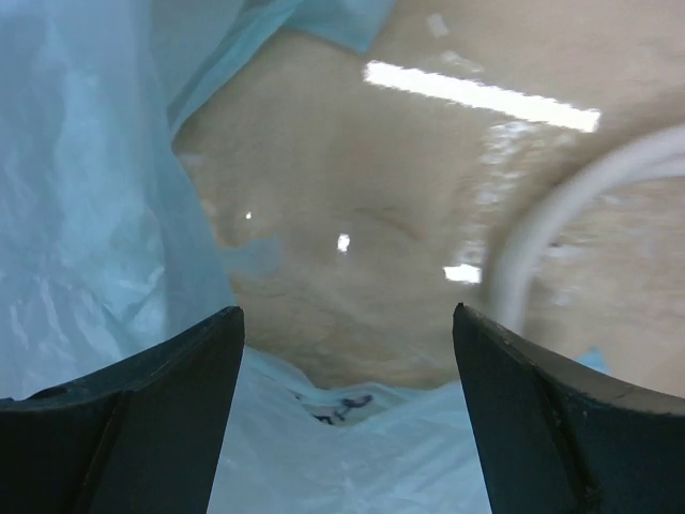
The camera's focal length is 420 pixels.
Input: the surface at (37,212) vs the surface at (632,102), which is further away
Output: surface at (37,212)
Input: between the surface at (595,386) and the surface at (576,360) which is further from camera
Output: surface at (576,360)
Input: Can you tell if the surface at (439,244) is more than 10 cm away from the camera?
Output: yes
Input: Say whether the surface at (34,157) sits closer to the lens than the surface at (47,371) does.
Output: yes
Input: Work out how far the surface at (34,157) is from the surface at (37,212). [centimeters]
Output: 2.9
Input: How far apart are the surface at (595,386) and the surface at (576,360) in real space, point to point? [centimeters]
Output: 16.3
